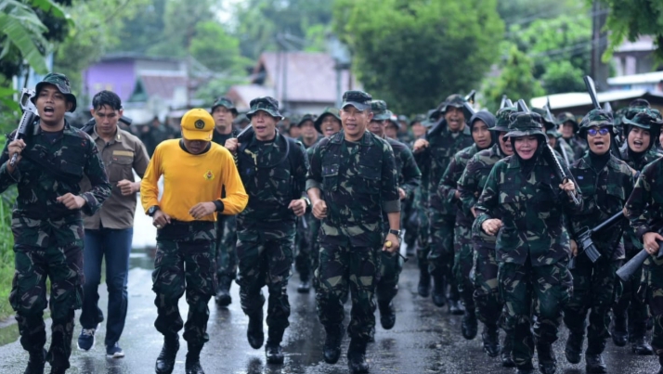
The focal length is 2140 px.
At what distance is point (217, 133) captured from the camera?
25000mm

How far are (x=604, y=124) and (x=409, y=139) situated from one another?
23844 millimetres

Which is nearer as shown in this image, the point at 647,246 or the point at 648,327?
the point at 647,246

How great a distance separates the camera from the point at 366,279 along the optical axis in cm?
1748

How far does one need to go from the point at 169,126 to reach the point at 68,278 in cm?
5806

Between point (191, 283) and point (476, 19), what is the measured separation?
163ft

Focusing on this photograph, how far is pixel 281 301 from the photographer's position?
18390 millimetres

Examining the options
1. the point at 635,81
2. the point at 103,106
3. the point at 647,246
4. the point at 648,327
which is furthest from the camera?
the point at 635,81

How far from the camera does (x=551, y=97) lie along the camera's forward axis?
4141cm

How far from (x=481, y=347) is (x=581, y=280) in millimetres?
2546

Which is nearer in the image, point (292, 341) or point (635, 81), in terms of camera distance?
point (292, 341)

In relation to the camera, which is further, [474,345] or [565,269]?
[474,345]

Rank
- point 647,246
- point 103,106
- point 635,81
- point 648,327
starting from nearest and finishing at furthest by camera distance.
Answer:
point 647,246
point 103,106
point 648,327
point 635,81

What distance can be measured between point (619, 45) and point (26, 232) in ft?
40.6

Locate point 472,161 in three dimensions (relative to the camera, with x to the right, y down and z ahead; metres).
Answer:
(1.26, -0.22, 19.14)

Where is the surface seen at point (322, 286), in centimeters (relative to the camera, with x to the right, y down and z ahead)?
(-7, 82, 1761)

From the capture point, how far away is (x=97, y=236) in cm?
1830

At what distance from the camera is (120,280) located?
60.1ft

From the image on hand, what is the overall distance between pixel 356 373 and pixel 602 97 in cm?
1994

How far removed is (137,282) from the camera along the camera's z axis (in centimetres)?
2767

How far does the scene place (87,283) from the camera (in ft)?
59.1

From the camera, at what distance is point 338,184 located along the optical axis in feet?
57.5

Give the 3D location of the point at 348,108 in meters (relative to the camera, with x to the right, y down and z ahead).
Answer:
(0.14, -0.64, 17.47)
